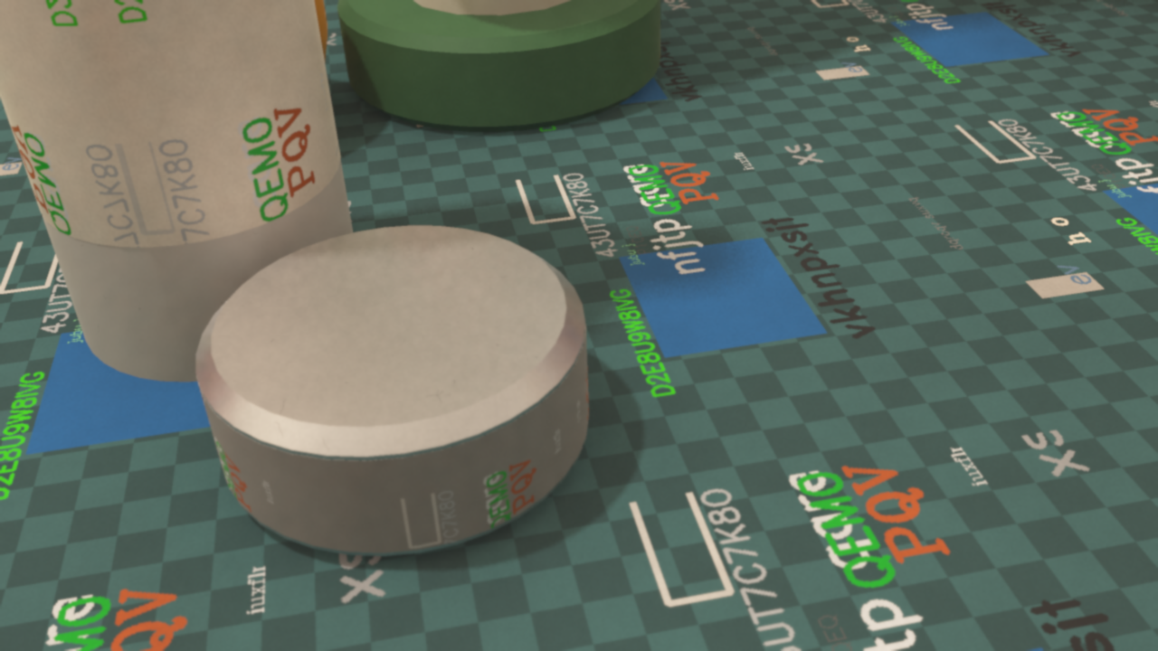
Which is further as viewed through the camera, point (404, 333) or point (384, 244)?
point (384, 244)

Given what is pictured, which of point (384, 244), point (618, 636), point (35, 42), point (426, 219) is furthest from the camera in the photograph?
point (426, 219)

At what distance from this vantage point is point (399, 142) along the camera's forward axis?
0.398 m

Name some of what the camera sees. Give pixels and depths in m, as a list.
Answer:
- can [396, 389]: 0.225 m

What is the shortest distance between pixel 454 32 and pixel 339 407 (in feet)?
0.669

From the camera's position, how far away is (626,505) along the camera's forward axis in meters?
0.246

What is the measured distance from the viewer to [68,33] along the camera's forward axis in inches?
9.24

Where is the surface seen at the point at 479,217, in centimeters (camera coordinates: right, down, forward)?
(-3.1, -3.4, 35.2)

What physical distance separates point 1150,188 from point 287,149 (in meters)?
0.263

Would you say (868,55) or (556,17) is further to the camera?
(868,55)

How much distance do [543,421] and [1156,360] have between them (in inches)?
6.32

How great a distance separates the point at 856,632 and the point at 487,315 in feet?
0.327

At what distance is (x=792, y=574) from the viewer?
22.8cm

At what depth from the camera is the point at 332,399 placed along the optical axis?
0.223 m

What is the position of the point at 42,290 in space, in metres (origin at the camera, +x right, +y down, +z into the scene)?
(-0.154, -0.010, 0.325)

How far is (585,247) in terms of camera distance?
0.335 m

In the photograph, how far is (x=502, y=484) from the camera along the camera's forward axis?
230mm

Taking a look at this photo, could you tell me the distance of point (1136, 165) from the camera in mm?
367
